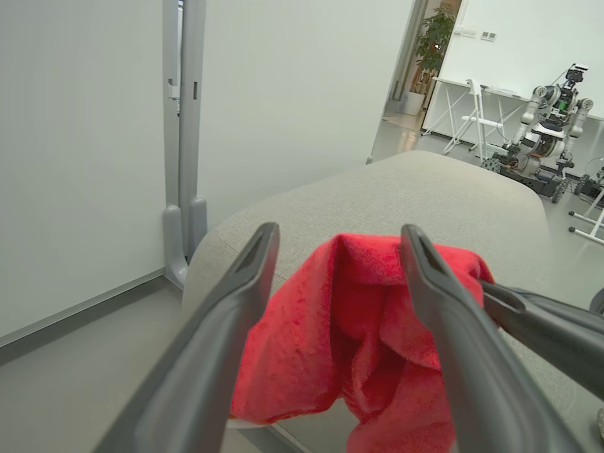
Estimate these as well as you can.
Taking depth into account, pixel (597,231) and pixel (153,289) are 102.5 inches apart.
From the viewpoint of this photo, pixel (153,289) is 31.0 inches away.
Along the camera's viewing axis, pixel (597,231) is 73.4 inches out.
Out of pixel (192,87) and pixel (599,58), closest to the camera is pixel (192,87).
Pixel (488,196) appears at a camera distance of 29.7 inches.
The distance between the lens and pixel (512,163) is 88.4 inches.
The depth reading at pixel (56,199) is 20.4 inches.
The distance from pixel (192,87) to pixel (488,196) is 29.3 inches.
